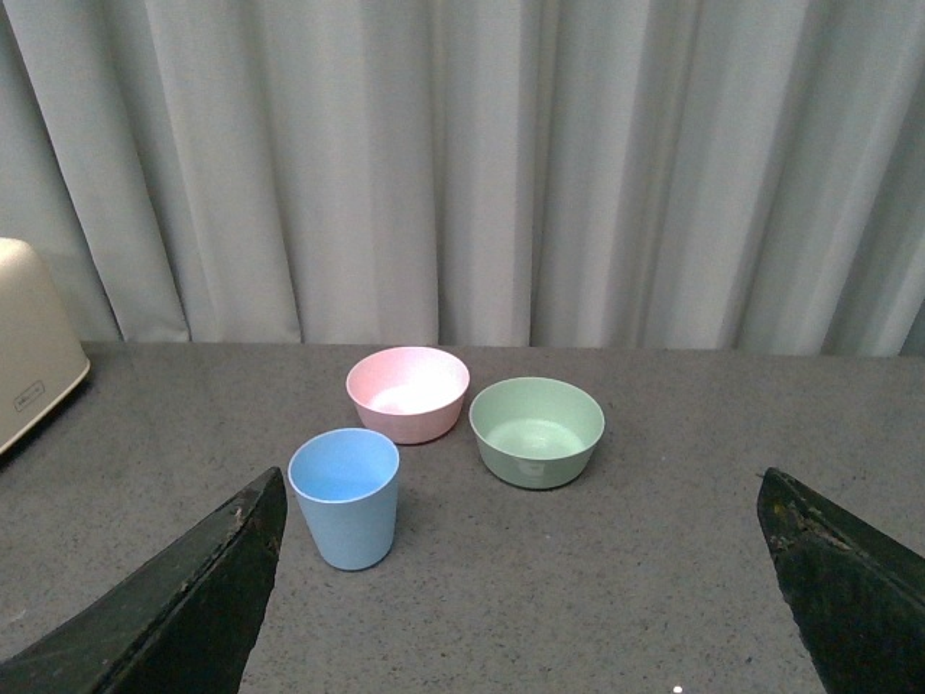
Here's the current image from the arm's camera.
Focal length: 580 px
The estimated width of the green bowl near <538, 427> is 112 mm.
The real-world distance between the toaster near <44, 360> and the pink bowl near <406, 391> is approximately 360 mm.
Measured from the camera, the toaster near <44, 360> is 565 mm away.
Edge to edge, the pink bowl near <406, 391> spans 111 mm.
